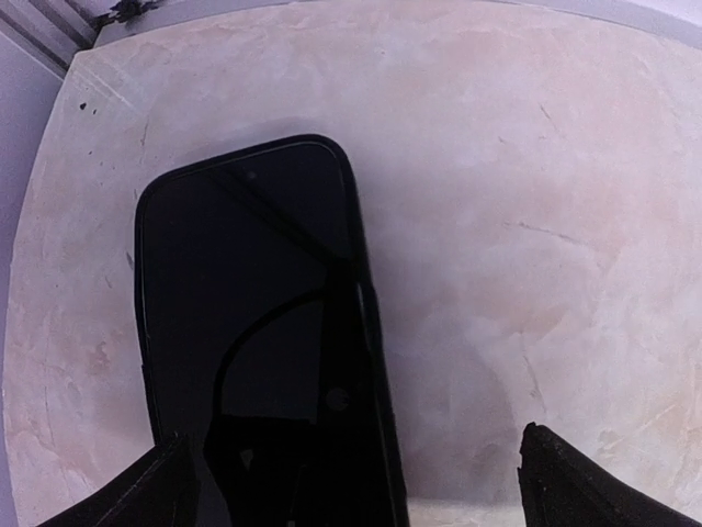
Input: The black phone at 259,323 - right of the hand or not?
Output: no
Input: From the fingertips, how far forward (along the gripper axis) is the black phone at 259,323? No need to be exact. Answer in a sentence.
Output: Along the tool axis, the black phone at 259,323 sits beyond the tool tip by 3 centimeters.
